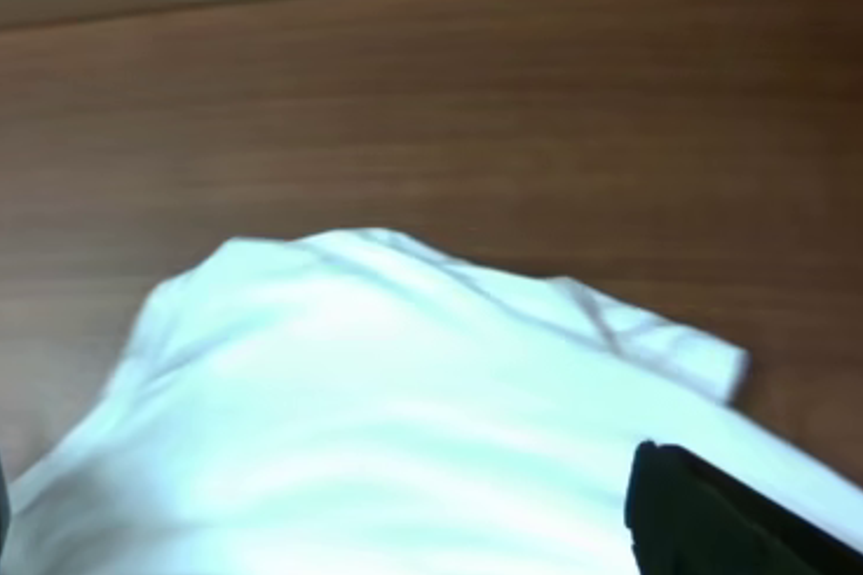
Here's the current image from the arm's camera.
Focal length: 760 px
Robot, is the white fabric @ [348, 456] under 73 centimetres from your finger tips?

Yes.

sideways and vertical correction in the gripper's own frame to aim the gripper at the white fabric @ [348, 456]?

Right: 0.7 centimetres, down: 24.0 centimetres.

